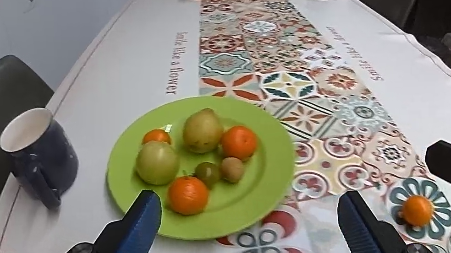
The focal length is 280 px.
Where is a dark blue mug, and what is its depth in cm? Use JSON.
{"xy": [45, 164], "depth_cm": 25.0}
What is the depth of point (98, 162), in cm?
33.0
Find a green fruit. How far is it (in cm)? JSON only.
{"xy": [156, 161], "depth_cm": 28.1}
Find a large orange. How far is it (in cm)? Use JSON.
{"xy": [187, 192], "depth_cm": 25.5}
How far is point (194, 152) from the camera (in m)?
0.339
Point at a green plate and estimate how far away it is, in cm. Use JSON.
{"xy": [241, 205], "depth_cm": 27.3}
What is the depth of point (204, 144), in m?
0.315
